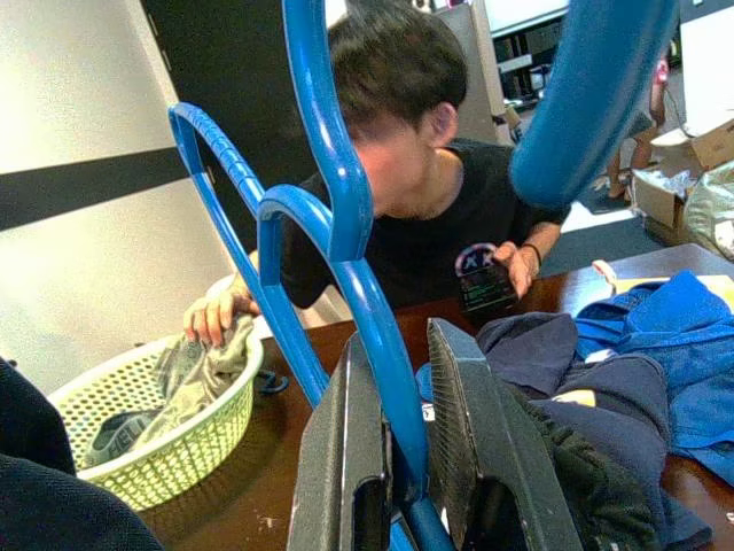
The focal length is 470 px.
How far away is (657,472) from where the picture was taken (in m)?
0.309

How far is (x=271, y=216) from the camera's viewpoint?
0.113 meters

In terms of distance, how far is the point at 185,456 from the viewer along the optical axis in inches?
18.39

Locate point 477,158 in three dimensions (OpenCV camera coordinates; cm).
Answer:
(17.0, -16.9, 70.3)

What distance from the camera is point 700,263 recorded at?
603 millimetres

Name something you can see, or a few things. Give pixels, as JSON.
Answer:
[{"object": "light green basket", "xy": [148, 442]}]

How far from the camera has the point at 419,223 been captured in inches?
27.84

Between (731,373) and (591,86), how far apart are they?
1.291ft

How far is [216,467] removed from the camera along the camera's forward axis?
523mm

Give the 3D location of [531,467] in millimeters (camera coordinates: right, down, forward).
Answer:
(25, 29, 68)

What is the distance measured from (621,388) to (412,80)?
36.0cm

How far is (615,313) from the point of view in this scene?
1.701 feet

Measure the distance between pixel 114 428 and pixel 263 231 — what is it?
57.7 cm

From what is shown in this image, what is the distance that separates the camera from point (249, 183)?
0.400ft

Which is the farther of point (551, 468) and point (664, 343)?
point (664, 343)

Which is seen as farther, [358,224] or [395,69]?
[395,69]

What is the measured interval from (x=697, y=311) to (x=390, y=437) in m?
0.454

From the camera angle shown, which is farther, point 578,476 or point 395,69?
point 395,69
